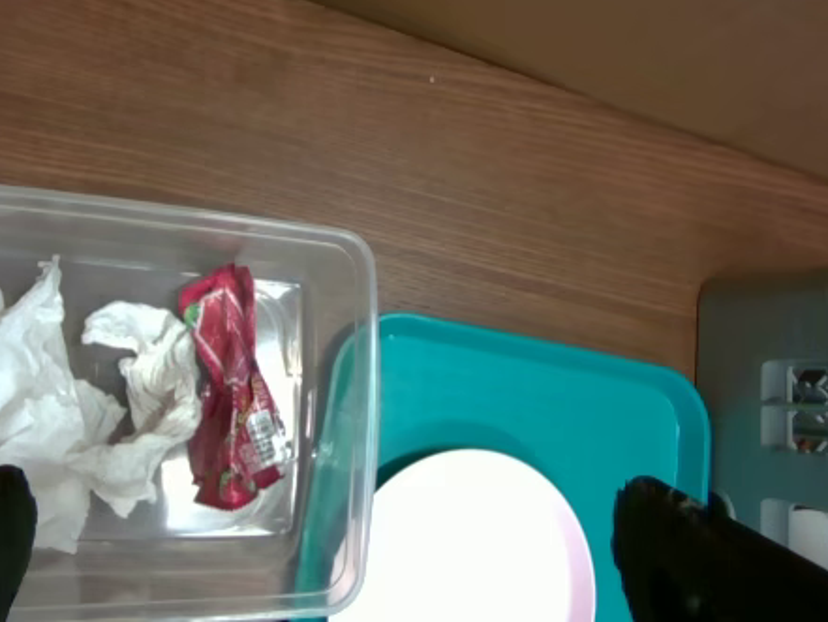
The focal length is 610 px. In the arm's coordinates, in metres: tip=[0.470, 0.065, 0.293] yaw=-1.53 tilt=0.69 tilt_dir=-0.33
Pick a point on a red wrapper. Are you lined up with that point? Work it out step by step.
Red wrapper: at (239, 442)
Where the gripper would land if lowered vertically: (194, 423)
Gap right in the picture ~ 0.026 m
Gap up in the picture ~ -0.011 m
Picture right, in the arm's axes = (cos(yaw), sin(yaw)) = (cos(-1.53), sin(-1.53)) = (0.041, -0.999)
Picture up, in the arm's axes = (-sin(yaw), cos(yaw)) = (0.999, 0.041)
Move = gap right * picture right + gap up * picture up = 0.026 * (0.041, -0.999) + (-0.011) * (0.999, 0.041) = (-0.010, -0.026) m
New position = tip + move = (0.470, 0.065) + (-0.010, -0.026) = (0.460, 0.039) m
Distance to move = sqrt((-0.010)**2 + (-0.026)**2) = 0.028 m
Lined up (within 0.02 m)? 0.028 >= 0.02, so no
